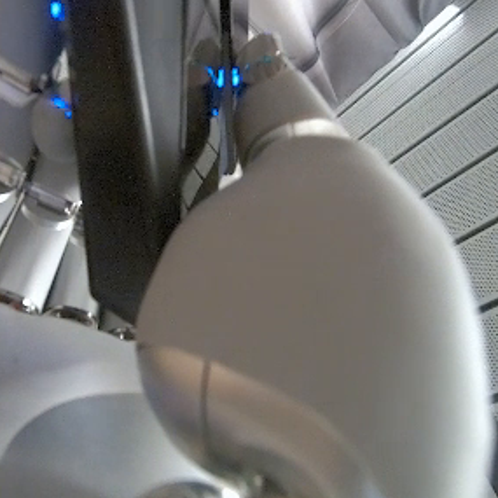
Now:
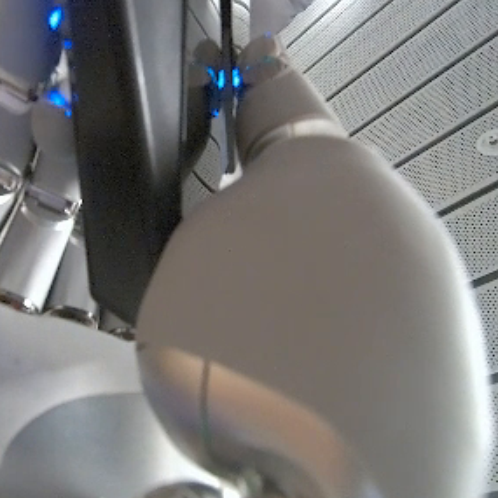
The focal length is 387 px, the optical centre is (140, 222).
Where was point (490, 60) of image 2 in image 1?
out of view
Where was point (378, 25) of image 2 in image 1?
[479, 60]
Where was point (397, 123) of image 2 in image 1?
out of view
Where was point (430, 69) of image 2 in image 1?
out of view
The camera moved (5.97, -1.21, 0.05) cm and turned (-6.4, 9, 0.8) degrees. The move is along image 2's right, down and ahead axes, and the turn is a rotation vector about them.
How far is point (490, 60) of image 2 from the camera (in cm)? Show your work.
Match in image 1: out of view, so can't triangulate
Depth ≈ 112.8 cm
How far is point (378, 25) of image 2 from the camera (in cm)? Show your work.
Match in image 1: (479, 60)
Lens distortion: small, but non-square pixels can throw off triangulation
Depth ≈ 142.5 cm
